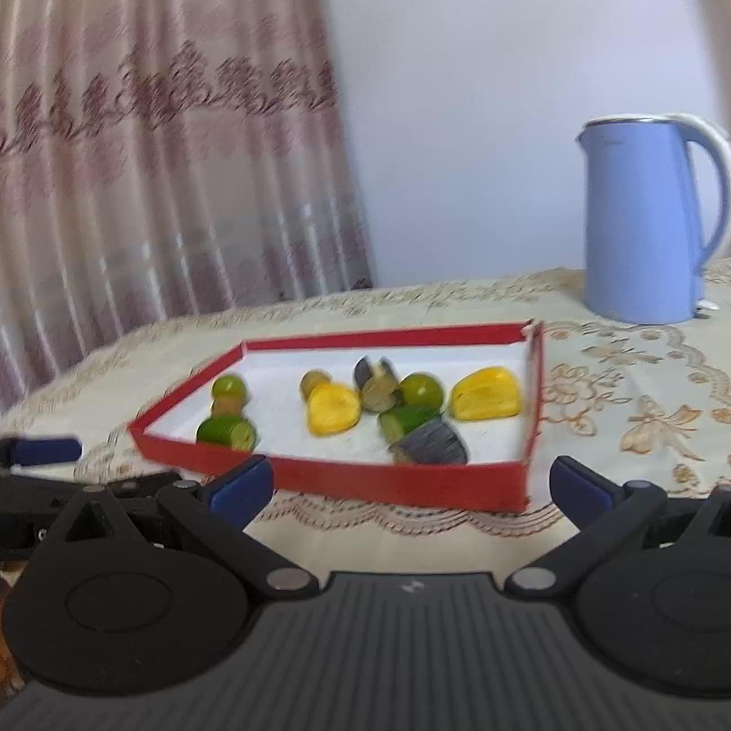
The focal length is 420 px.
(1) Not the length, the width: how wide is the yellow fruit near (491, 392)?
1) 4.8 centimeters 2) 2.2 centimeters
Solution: 1
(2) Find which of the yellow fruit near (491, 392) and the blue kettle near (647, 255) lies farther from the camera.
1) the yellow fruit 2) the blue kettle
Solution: 2
